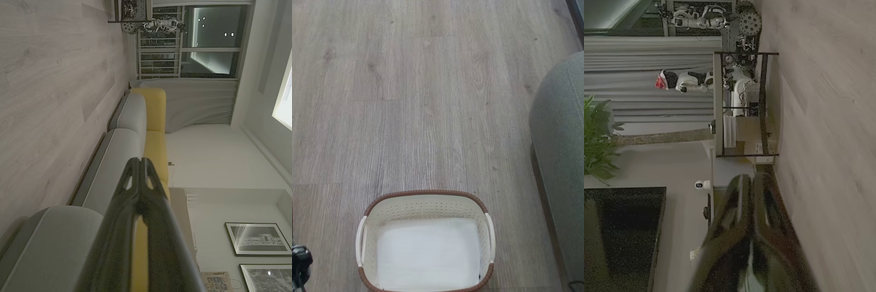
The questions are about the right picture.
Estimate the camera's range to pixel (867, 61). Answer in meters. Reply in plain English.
The camera sees pixel (867, 61) at a depth of 1.04 m.
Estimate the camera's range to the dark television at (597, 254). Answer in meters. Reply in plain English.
The camera sees the dark television at (597, 254) at a depth of 2.33 m.
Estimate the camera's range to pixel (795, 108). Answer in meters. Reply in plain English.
The camera sees pixel (795, 108) at a depth of 1.98 m.
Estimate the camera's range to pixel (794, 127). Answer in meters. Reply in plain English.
The camera sees pixel (794, 127) at a depth of 2.01 m.
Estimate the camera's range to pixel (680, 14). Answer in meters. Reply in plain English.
The camera sees pixel (680, 14) at a depth of 3.21 m.
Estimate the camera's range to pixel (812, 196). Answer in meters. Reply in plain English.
The camera sees pixel (812, 196) at a depth of 1.72 m.
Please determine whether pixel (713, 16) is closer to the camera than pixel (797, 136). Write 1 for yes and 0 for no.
0
